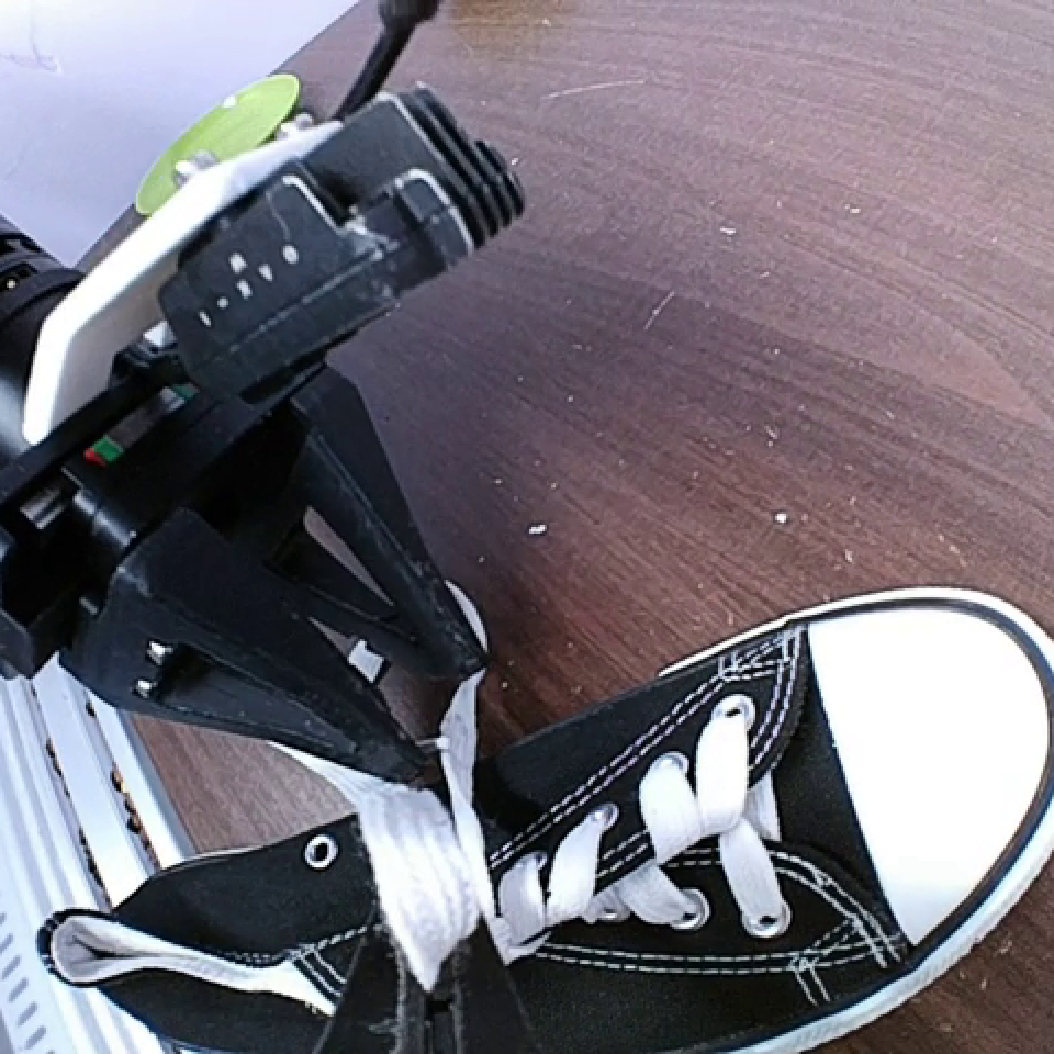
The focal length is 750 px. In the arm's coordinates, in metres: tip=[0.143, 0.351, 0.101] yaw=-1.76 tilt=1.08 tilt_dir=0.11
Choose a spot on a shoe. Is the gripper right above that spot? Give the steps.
Shoe: pixel (745, 855)
Going straight down, the gripper lands at: (538, 927)
Error right in the image: about 0.039 m
Error up in the image: about 0.009 m
Image right, in the arm's axes = (cos(yaw), sin(yaw)) = (cos(-1.76), sin(-1.76)) = (-0.188, -0.982)
Image up, in the arm's axes = (-sin(yaw), cos(yaw)) = (0.982, -0.188)
Move = error right * image right + error up * image up = 0.039 * (-0.188, -0.982) + 0.009 * (0.982, -0.188) = (0.002, -0.040) m
New position = tip + move = (0.143, 0.351) + (0.002, -0.040) = (0.145, 0.311) m
Distance to move = sqrt(0.002^2 + (-0.040)^2) = 0.040 m
Lined up (within 0.02 m)? 0.040 >= 0.02, so no
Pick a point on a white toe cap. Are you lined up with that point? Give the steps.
White toe cap: pixel (929, 692)
Going straight down, the gripper lands at: (538, 927)
Error right in the image: about 0.080 m
Error up in the image: about 0.031 m
Image right, in the arm's axes = (cos(yaw), sin(yaw)) = (cos(-1.76), sin(-1.76)) = (-0.188, -0.982)
Image up, in the arm's axes = (-sin(yaw), cos(yaw)) = (0.982, -0.188)
Move = error right * image right + error up * image up = 0.080 * (-0.188, -0.982) + 0.031 * (0.982, -0.188) = (0.015, -0.084) m
New position = tip + move = (0.143, 0.351) + (0.015, -0.084) = (0.158, 0.267) m
Distance to move = sqrt(0.015^2 + (-0.084)^2) = 0.085 m
Lined up (within 0.02 m)? 0.085 >= 0.02, so no
